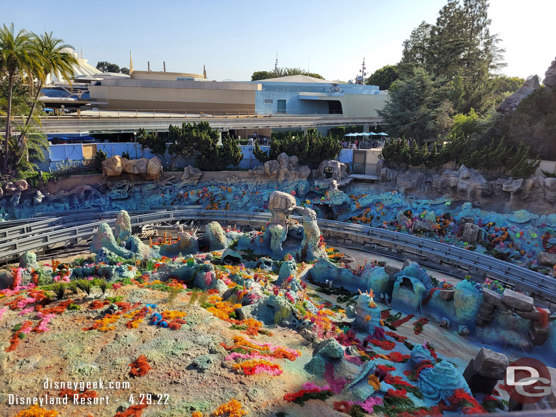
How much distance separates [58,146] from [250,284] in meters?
23.6

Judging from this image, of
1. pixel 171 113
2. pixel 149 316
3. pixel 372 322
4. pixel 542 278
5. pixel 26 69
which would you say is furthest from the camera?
pixel 171 113

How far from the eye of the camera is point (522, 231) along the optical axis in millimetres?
25891

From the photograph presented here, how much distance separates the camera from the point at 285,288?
1873 cm

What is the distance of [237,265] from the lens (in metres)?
23.1

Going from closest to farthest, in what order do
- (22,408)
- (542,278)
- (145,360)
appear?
(22,408), (145,360), (542,278)

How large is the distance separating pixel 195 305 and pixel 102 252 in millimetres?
8102

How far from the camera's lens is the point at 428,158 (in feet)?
105

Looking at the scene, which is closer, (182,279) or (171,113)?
(182,279)

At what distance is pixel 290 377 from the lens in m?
11.8

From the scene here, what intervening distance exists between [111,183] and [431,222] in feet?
88.2

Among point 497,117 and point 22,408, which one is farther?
point 497,117

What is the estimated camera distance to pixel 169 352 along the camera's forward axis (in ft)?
40.0

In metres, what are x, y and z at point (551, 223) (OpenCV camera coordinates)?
(18.92, 1.07, 25.67)

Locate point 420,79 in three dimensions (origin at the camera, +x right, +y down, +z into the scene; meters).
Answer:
(15.04, -13.61, 39.16)

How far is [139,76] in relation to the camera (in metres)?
54.9

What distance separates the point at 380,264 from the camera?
22656mm

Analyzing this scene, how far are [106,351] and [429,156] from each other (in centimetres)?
2882

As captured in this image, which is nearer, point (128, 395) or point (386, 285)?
point (128, 395)

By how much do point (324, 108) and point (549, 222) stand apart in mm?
34740

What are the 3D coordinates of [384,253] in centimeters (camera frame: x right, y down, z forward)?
(756, 319, 2642)

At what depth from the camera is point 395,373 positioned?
45.9 ft

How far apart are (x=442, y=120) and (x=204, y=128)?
23668 mm
